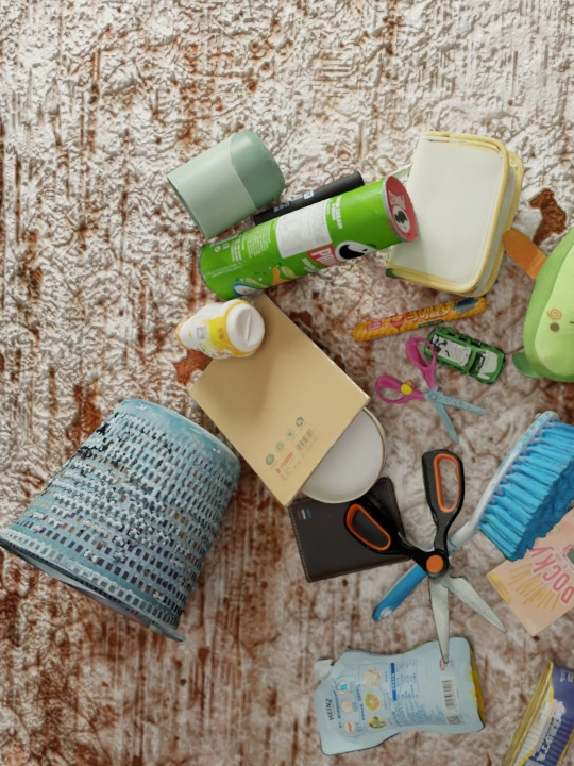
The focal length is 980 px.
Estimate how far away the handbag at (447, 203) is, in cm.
105.3
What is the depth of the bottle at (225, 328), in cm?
107.7
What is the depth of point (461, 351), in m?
1.039
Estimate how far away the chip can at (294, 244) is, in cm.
104.0
